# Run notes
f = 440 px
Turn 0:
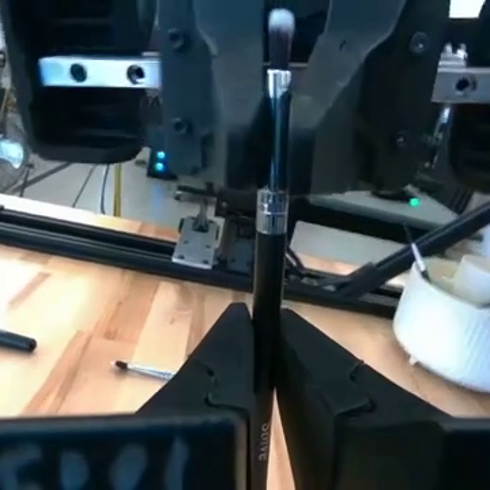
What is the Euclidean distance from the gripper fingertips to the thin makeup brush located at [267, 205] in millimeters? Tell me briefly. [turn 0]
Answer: It's 35 mm.
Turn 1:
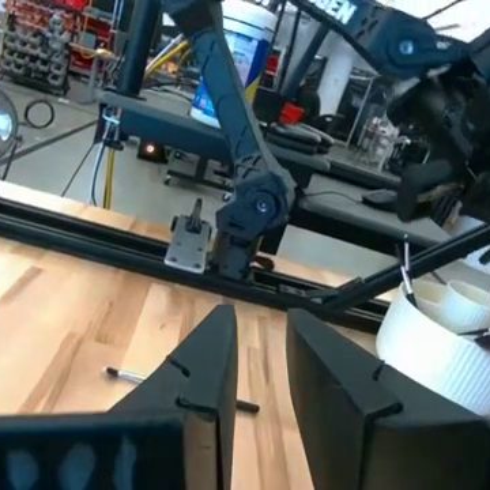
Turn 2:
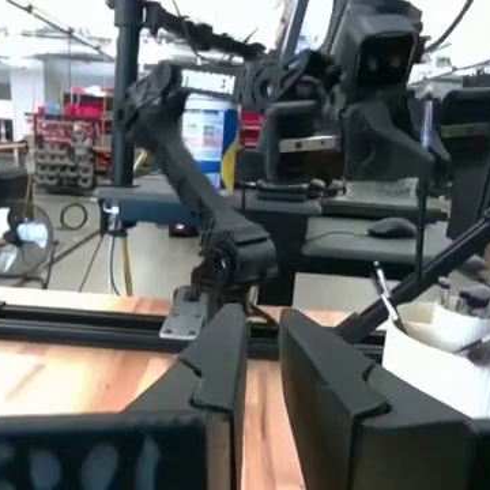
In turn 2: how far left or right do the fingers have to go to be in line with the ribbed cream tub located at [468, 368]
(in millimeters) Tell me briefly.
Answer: 201 mm to the right, roughly.
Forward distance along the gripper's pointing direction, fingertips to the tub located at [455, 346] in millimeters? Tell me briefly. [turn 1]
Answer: 261 mm.
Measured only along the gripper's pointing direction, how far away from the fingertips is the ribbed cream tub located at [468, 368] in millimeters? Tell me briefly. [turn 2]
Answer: I'd say 230 mm.
